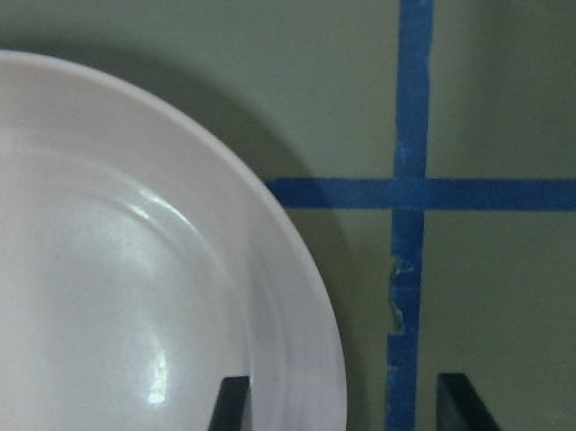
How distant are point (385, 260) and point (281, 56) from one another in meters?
0.07

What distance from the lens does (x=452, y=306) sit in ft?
0.62

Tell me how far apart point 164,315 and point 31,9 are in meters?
0.10

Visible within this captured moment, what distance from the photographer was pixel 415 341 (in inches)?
7.61

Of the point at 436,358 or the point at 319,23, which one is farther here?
the point at 436,358

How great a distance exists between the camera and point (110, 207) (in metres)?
0.18

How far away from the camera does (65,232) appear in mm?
183

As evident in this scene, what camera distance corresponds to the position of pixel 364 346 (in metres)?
0.20

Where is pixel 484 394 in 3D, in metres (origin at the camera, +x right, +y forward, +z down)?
(0.065, 0.196, 0.059)

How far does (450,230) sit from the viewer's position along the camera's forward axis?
7.26 inches

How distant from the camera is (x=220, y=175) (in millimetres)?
164

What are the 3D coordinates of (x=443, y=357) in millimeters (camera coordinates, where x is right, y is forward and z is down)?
(51, 194, 46)

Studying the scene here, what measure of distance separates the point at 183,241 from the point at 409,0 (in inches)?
3.84

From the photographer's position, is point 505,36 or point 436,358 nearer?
point 505,36

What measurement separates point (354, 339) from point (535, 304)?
59 millimetres

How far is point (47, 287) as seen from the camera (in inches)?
7.49

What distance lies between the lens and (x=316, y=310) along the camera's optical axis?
0.560ft

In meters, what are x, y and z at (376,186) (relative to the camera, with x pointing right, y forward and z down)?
(0.027, 0.183, -0.009)

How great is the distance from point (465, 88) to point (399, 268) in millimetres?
59

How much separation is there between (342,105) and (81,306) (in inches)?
4.08
